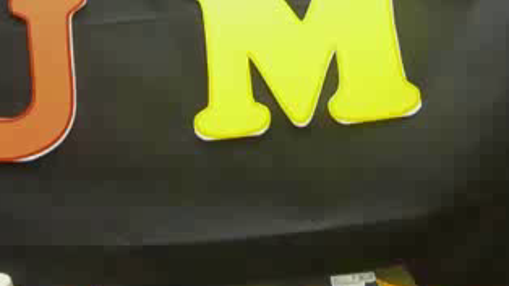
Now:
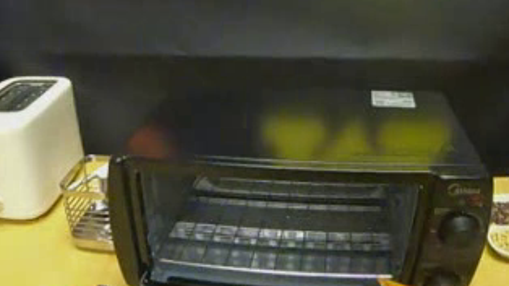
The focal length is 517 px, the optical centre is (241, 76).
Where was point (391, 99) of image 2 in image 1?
[352, 284]
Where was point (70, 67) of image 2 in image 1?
[10, 264]
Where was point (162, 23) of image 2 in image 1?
[99, 213]
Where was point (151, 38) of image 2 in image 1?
[89, 229]
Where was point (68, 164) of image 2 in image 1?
out of view
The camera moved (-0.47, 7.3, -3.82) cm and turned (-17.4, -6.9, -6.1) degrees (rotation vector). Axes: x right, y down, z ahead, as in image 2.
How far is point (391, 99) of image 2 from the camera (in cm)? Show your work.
Same point in image 1: (352, 284)
Lens distortion: too large to triangulate
Depth ≈ 53.9 cm
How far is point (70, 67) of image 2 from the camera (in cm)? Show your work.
Same point in image 1: (10, 264)
Lens distortion: too large to triangulate
Depth ≈ 79.3 cm
